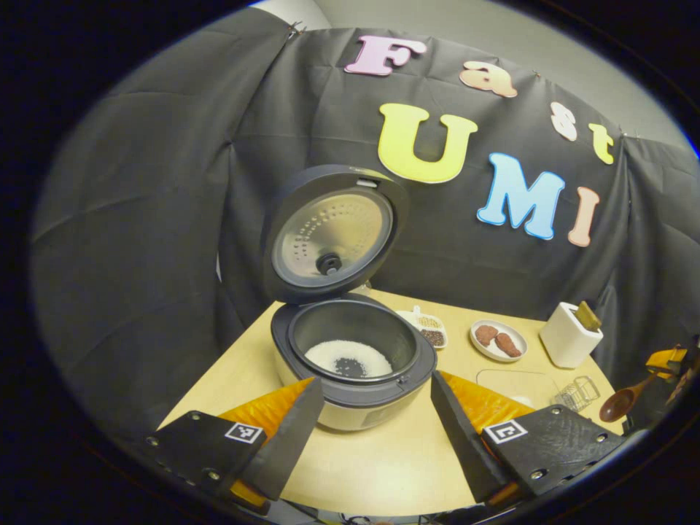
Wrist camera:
Which is nearest the camera out of point (313, 366) and point (534, 133)? point (313, 366)
Please compute the straight-line distance between point (247, 130) and point (540, 414). Measure in inches. approximately 42.8 inches
What's the camera's distance to point (486, 354) (inches)? approximately 21.9 inches
From where this photo was taken, how far away is point (247, 130) (inches)? approximately 28.9 inches
